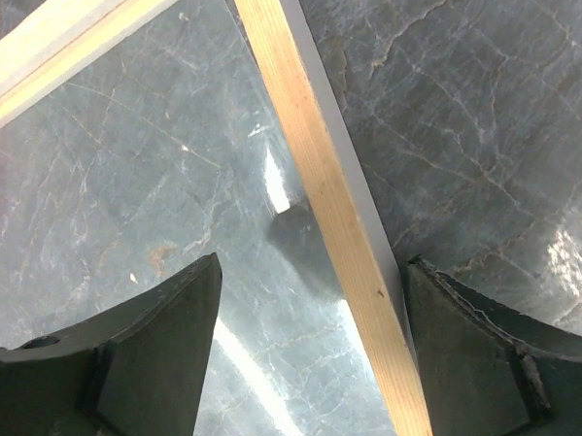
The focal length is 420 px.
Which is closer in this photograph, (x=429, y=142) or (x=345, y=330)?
(x=429, y=142)

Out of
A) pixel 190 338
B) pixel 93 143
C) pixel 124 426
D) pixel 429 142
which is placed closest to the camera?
pixel 124 426

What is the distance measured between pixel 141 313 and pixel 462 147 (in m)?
0.108

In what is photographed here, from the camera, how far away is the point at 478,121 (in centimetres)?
13.3

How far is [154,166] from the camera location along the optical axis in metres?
0.193

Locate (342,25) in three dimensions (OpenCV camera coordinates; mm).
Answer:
(18, -68, 146)

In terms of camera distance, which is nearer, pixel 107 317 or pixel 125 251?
pixel 107 317

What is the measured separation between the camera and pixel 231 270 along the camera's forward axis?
0.185 metres

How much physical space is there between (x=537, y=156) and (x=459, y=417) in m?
0.083

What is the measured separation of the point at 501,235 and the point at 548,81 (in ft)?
0.164

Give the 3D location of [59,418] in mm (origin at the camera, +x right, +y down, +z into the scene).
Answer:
(-32, 28, 60)

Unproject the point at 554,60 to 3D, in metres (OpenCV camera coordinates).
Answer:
(0.079, -0.047, 0.121)

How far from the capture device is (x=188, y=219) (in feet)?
0.623

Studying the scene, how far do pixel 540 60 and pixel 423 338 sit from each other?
9.1 centimetres

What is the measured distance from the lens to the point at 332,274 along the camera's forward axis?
0.164 meters

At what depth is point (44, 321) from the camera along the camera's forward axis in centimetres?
24.7

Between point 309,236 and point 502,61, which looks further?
point 309,236

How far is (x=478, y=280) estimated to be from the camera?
0.463 ft

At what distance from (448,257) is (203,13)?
0.134 meters

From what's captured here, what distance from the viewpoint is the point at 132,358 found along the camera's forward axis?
0.262 ft

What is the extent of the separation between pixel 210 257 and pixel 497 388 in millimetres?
94

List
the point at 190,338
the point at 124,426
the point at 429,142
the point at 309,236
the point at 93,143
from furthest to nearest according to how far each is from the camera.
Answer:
the point at 93,143 > the point at 309,236 > the point at 429,142 > the point at 190,338 > the point at 124,426

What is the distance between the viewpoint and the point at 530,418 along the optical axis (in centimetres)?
6.0
